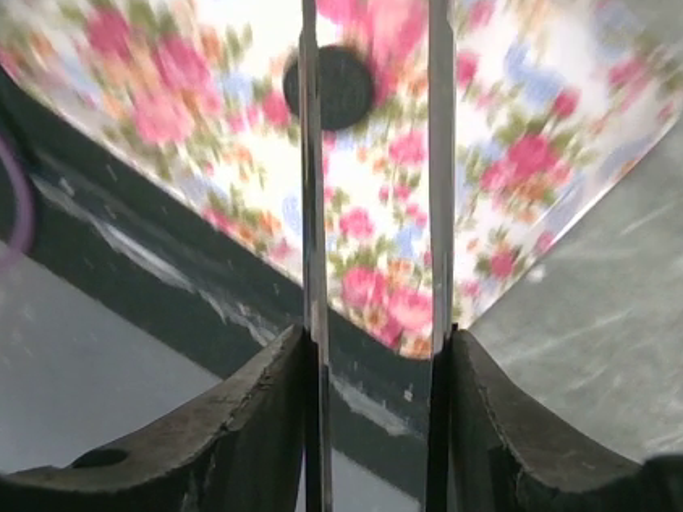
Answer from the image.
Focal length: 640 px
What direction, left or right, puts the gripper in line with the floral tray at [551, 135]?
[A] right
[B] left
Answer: [A] right
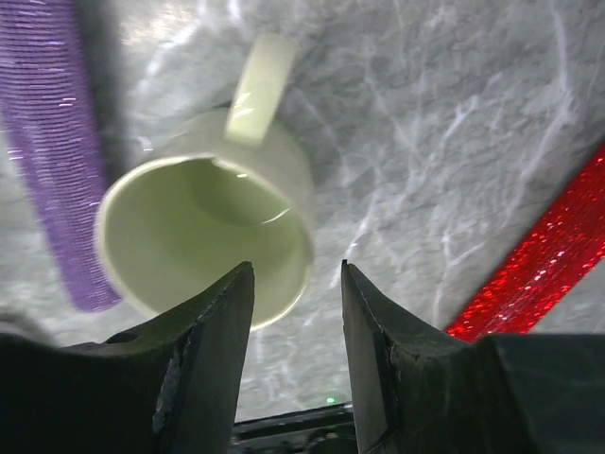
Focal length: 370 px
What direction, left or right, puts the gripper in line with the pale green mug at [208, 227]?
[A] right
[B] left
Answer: [B] left
